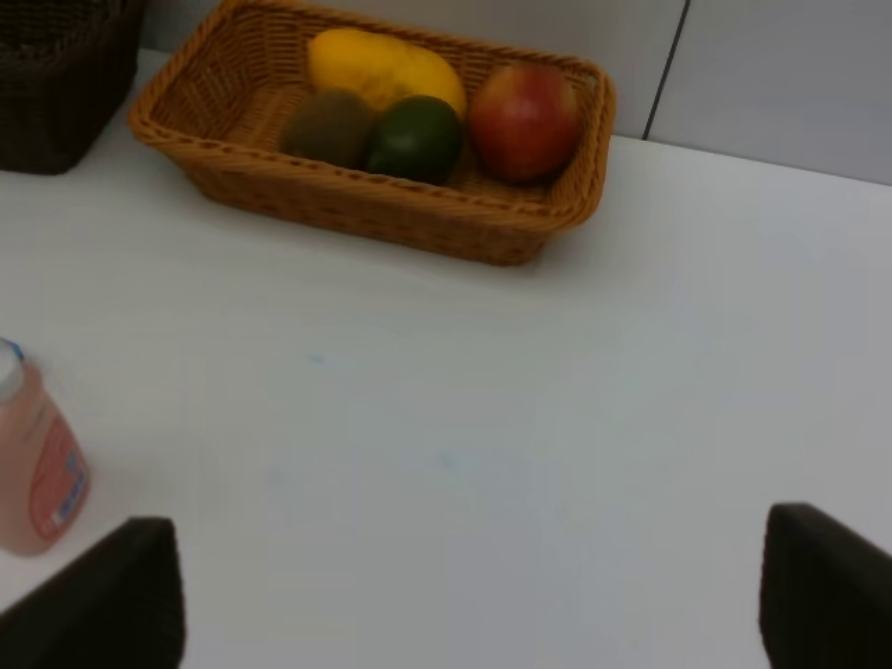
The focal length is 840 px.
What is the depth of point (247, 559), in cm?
40.3
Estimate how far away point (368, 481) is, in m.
0.439
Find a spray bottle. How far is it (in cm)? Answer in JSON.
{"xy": [35, 467], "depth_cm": 36.0}
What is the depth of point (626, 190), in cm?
63.6
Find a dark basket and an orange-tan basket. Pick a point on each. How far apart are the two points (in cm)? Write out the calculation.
Dark basket: at (56, 71), depth ≈ 51.4 cm
Orange-tan basket: at (420, 225), depth ≈ 53.5 cm
Gap in the image plane ≈ 23.7 cm
Depth gap = 53.5 - 51.4 = 2.1 cm
Straight-line distance = √(gap in the image plane² + depth gap²) = √(23.7² + 2.1²) = 23.8 cm
